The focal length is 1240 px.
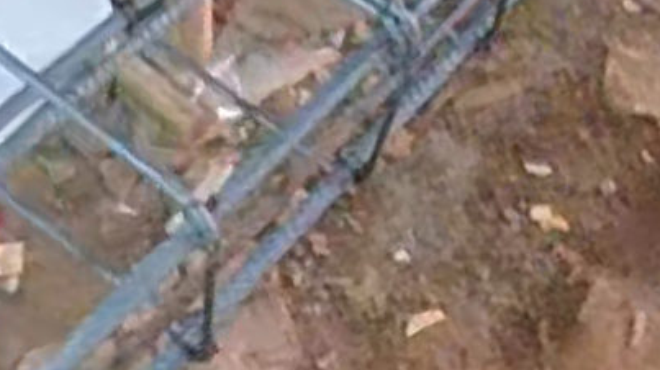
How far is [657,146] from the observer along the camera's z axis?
5.806 ft

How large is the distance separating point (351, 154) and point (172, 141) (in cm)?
25.1

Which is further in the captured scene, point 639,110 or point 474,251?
point 639,110

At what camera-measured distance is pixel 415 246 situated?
165.3 cm

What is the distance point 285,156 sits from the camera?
67.26 inches

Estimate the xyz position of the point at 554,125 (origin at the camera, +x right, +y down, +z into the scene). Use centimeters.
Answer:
(32.5, -8.6, 178.2)

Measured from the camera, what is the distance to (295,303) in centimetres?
159.4

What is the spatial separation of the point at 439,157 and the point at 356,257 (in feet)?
0.659

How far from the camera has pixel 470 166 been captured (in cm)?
173.7

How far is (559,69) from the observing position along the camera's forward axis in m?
1.827

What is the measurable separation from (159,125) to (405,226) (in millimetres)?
373

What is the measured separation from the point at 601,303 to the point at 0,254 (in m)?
0.779

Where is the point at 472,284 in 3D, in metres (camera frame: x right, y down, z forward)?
(0.185, 0.129, 1.613)

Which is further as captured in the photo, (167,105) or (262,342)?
(167,105)

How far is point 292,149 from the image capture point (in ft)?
5.586

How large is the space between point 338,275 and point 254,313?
12.2cm

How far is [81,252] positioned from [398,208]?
1.395ft

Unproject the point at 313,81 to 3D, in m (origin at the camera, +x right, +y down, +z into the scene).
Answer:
(-0.023, -0.147, 1.746)

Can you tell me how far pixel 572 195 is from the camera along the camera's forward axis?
172.2 cm

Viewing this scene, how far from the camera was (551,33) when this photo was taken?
185.0 cm
